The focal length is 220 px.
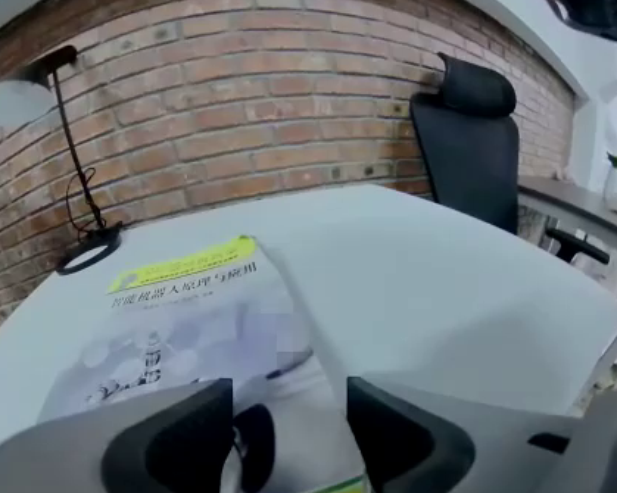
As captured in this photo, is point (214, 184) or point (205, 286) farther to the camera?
point (214, 184)

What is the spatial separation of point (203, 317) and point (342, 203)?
374 mm

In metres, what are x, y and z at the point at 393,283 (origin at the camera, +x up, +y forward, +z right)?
(-0.034, 0.202, 0.081)

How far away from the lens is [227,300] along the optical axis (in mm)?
167

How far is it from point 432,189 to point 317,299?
575 mm

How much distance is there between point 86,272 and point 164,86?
445mm

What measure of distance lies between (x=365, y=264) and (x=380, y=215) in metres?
0.174

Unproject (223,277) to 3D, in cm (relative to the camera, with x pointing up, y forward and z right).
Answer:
(-2.8, 19.8, -8.1)

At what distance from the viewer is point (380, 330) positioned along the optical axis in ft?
0.494

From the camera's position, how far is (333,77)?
0.528 m

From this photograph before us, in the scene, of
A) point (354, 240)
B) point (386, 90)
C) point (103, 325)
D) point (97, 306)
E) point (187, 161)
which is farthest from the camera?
point (386, 90)

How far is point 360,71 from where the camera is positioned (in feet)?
1.772

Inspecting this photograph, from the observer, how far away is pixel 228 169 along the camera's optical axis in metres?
0.534

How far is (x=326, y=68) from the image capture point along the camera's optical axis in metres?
0.513

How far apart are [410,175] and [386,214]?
42.6cm

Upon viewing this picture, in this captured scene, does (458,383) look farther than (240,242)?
No

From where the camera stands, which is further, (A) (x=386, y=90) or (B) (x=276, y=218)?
(A) (x=386, y=90)

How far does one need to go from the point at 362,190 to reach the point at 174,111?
0.504 meters

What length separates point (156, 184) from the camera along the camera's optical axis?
48.2 cm

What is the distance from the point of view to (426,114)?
545mm

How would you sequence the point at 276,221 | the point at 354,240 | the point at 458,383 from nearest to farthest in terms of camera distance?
the point at 458,383, the point at 354,240, the point at 276,221

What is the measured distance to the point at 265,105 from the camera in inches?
19.89

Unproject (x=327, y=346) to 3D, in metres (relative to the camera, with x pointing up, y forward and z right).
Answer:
(-0.068, 0.141, 0.014)
